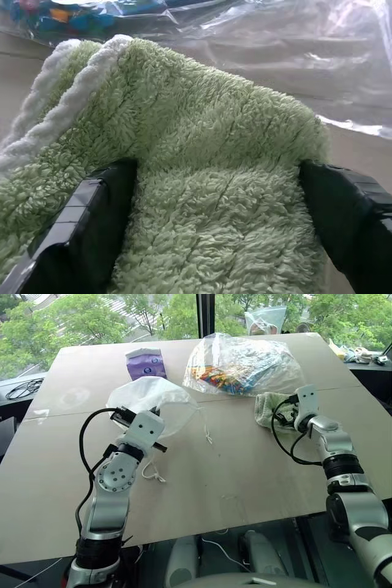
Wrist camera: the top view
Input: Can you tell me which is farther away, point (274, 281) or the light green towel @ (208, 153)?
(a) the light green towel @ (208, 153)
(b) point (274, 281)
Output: a
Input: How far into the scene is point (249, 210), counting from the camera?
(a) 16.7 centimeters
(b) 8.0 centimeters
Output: b
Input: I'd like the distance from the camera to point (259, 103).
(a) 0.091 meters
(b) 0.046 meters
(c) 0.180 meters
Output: a
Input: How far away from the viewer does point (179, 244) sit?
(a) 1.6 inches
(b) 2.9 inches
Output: b
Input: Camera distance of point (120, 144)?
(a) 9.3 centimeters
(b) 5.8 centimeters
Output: a
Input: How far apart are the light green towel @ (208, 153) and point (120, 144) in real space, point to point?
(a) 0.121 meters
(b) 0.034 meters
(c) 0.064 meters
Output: b
